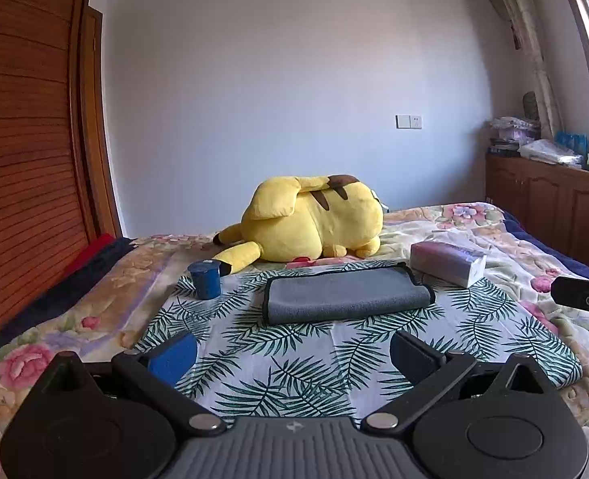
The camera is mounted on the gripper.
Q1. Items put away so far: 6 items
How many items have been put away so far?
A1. 6 items have been put away so far.

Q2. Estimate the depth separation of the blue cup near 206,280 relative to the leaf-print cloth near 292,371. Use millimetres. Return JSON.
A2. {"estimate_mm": 203}

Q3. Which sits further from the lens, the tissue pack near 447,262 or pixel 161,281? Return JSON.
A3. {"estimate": "pixel 161,281"}

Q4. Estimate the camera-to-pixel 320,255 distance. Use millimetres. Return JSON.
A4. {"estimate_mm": 787}

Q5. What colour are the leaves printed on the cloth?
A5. Dark green

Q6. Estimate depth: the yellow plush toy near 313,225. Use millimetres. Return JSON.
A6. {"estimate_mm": 770}

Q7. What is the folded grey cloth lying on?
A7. It is lying on the leaf-print cloth.

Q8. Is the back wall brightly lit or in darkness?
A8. Fairly brightly lit

